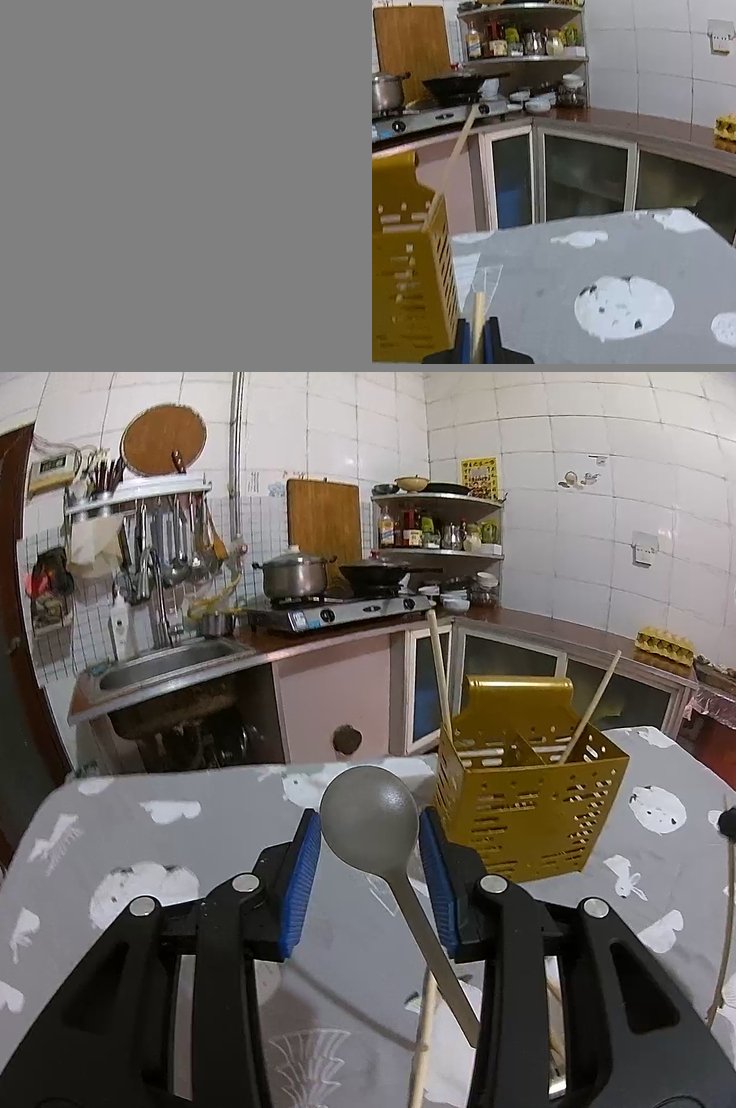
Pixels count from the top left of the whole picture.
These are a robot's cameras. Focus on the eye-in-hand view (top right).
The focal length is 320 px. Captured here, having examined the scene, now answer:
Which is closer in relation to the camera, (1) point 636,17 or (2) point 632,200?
(2) point 632,200

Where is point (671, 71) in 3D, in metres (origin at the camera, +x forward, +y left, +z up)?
(1.612, -0.659, 0.609)

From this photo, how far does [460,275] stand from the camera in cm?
34.8

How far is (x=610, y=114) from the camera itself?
67.11 inches

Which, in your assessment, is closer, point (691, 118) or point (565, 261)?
point (565, 261)

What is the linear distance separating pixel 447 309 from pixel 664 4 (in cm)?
181.1

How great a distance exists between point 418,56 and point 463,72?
0.398 m

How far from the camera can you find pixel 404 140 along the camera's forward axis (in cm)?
112.2

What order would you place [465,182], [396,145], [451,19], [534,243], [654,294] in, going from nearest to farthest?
[654,294], [534,243], [396,145], [465,182], [451,19]

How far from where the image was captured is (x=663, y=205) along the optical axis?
4.231ft

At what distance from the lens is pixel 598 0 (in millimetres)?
1738

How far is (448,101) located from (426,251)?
1371 millimetres

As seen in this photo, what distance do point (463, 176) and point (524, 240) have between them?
1038 mm

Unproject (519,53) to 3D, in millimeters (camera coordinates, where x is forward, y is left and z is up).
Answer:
(1805, 165, 761)

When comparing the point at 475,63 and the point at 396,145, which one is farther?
the point at 475,63

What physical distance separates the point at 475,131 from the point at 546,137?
37.1cm

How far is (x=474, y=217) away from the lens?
4.915ft

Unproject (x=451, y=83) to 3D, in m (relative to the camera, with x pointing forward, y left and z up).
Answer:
(1.391, 0.444, 0.465)

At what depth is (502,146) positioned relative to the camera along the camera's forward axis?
1471 millimetres

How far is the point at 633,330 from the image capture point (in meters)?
0.283

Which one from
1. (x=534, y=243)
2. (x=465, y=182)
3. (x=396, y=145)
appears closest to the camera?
(x=534, y=243)

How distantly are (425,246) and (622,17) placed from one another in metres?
1.865

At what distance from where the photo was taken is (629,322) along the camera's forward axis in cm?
29.2
